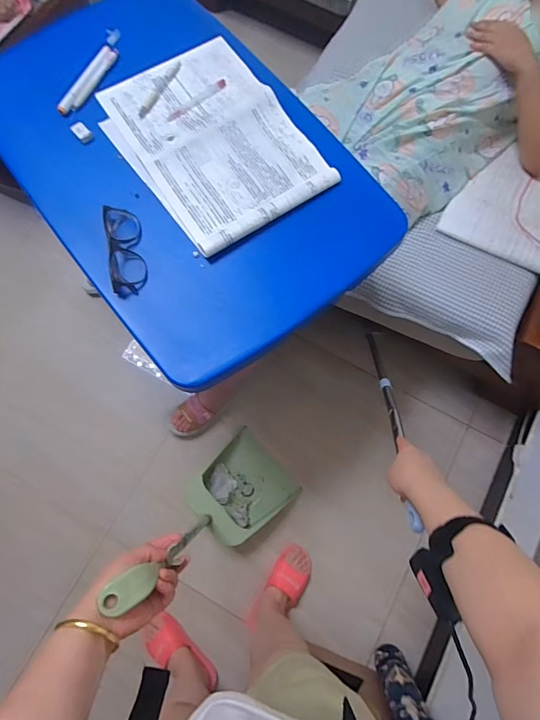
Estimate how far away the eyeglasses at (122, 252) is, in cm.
63.1
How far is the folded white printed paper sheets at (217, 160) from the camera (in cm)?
68.9
